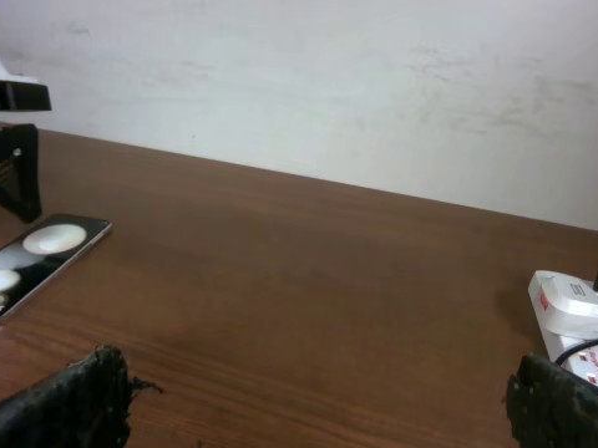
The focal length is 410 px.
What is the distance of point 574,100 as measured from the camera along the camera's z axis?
497mm

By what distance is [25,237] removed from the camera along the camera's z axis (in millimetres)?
434

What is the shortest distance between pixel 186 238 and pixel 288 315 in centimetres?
16.8

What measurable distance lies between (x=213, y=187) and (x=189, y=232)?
12.7cm

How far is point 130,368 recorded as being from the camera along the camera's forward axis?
30.1 cm

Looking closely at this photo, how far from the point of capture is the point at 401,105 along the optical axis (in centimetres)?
55.9

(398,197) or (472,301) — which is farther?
(398,197)

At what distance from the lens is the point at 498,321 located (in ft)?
1.216

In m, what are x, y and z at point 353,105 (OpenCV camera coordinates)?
(0.079, -0.171, 0.577)

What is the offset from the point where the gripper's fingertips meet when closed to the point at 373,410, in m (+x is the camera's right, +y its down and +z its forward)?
(0.046, 0.096, 0.185)

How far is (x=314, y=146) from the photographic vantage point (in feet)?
2.037

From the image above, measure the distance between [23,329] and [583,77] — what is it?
0.654m

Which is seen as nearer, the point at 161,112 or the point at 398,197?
the point at 398,197

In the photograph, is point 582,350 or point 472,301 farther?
point 472,301

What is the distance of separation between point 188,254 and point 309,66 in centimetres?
31.8

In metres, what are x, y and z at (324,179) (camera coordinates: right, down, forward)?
(0.042, -0.070, 0.639)

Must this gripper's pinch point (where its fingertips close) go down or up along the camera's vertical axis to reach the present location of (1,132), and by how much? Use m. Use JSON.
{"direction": "up", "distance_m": 0.103}

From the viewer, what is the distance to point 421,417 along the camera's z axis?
27.7cm

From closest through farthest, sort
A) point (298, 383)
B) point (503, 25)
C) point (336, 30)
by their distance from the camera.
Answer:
point (298, 383) < point (503, 25) < point (336, 30)

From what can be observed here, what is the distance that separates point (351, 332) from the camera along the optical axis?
345mm

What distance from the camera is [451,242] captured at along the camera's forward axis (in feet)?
1.628

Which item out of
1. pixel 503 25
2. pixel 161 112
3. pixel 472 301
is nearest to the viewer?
pixel 472 301

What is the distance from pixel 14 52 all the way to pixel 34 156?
1.584 feet

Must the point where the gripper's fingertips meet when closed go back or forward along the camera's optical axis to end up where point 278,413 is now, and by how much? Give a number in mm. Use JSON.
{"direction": "forward", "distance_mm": 180}

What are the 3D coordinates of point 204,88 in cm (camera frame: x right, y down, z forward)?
(-14.3, -20.8, 62.8)

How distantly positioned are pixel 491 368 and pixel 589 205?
0.376 m

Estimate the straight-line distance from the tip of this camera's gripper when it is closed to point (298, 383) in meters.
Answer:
0.219
